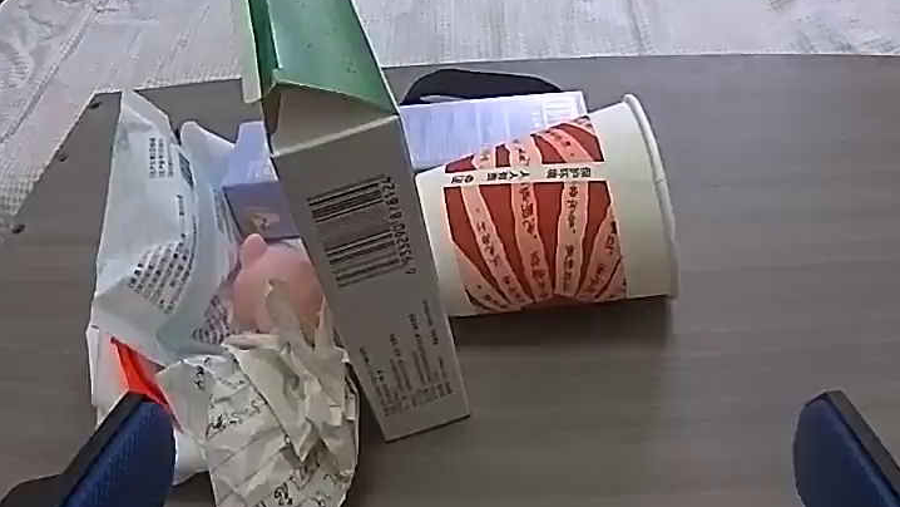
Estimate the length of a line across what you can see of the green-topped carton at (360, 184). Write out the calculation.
Actual span ≈ 2.9 cm
Endpoints: (291, 210), (411, 165)
Span in the image = √((411 - 291)² + (210 - 165)²) = 128 px
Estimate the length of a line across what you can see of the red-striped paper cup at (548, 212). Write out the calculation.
Actual span ≈ 5.6 cm
Endpoints: (531, 135), (569, 304)
Span in the image = √((569 - 531)² + (304 - 135)²) = 173 px
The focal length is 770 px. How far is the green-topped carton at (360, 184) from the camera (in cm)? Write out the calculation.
Distance = focal length × actual span / span in the image = 770 × 2.9 / 128 = 17.4 cm
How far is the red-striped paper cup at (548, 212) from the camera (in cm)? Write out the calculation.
Distance = focal length × actual span / span in the image = 770 × 5.6 / 173 = 24.9 cm
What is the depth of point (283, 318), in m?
0.23
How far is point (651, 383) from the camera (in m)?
0.26
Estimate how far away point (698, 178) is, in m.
0.33
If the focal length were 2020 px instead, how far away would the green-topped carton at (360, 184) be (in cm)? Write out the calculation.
Distance = focal length × actual span / span in the image = 2020 × 2.9 / 128 = 45.8 cm
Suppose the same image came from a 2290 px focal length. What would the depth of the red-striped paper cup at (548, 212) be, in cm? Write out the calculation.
Distance = focal length × actual span / span in the image = 2290 × 5.6 / 173 = 74.1 cm
